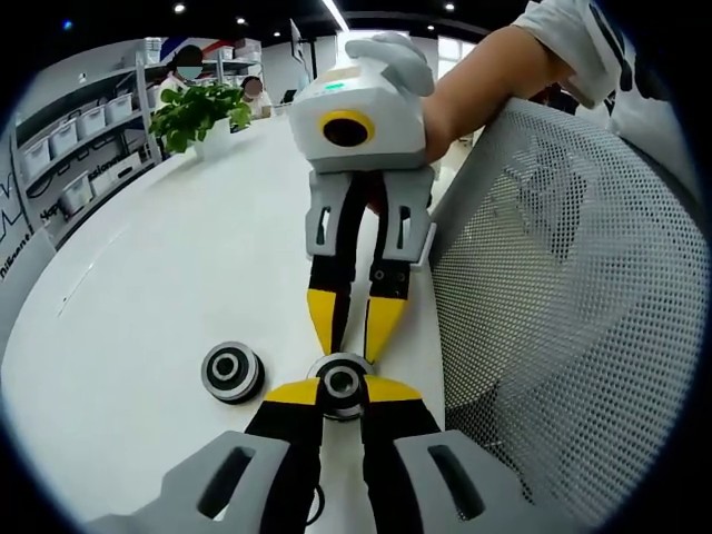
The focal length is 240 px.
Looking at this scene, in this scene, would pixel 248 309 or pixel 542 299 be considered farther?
pixel 248 309

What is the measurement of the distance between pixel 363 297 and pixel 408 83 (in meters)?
0.161

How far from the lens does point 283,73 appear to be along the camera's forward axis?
310.3cm

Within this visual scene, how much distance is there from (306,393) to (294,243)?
0.186 metres

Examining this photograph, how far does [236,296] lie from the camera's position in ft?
0.646

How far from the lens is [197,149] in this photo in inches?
23.67

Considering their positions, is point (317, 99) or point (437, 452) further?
point (317, 99)

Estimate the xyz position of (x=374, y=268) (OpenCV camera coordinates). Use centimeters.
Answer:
(1.3, -0.1, 14.2)

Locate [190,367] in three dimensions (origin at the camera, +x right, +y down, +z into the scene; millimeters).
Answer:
(-128, 76, 142)

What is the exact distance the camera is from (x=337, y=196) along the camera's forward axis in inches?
6.08

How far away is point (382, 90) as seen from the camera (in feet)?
0.278

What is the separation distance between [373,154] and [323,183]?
0.047 m

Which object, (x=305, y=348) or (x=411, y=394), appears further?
(x=305, y=348)

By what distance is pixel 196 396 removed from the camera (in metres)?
0.126

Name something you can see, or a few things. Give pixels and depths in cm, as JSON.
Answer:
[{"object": "wheel", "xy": [339, 379], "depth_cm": 12.9}]

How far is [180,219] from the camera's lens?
31.7 centimetres

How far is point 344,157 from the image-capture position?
13.2 centimetres

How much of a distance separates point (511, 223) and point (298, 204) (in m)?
0.266
